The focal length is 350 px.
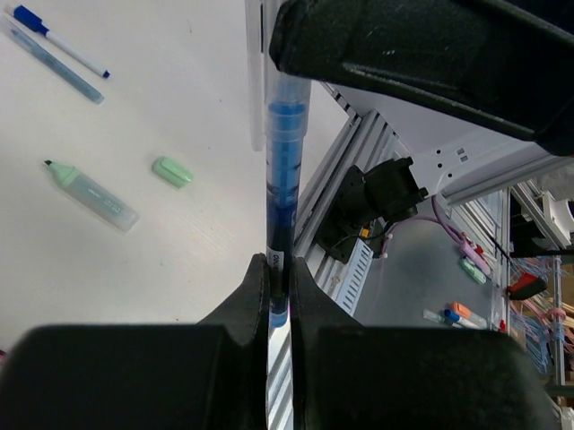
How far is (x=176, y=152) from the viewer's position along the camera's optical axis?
44.4 centimetres

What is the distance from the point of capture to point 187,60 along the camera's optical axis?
1.664ft

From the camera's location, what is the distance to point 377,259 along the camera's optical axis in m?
0.618

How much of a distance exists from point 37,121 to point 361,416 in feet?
1.428

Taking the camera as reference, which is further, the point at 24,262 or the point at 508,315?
the point at 508,315

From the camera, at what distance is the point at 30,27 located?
1.248 feet

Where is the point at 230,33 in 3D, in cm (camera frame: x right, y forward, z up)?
(-9.7, 58.6, 31.2)

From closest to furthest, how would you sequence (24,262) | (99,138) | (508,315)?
(24,262), (99,138), (508,315)

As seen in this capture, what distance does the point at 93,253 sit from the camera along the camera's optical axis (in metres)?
0.348

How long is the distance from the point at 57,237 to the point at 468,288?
0.779m

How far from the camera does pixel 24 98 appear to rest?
35.7cm

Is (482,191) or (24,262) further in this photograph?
(482,191)

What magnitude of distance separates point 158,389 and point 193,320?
0.380 meters

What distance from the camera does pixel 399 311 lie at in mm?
607

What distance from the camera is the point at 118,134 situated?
405mm

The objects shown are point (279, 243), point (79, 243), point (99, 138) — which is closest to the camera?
point (279, 243)

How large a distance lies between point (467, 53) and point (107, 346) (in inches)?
3.35

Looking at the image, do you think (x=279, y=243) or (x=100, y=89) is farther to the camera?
(x=100, y=89)

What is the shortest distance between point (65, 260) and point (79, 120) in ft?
0.519

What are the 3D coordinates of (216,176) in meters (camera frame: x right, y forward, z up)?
(-0.097, 0.471, 0.057)

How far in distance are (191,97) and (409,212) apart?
35.1 centimetres

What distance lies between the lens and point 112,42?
0.442 meters

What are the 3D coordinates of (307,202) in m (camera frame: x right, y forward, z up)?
(0.030, 0.563, 0.026)
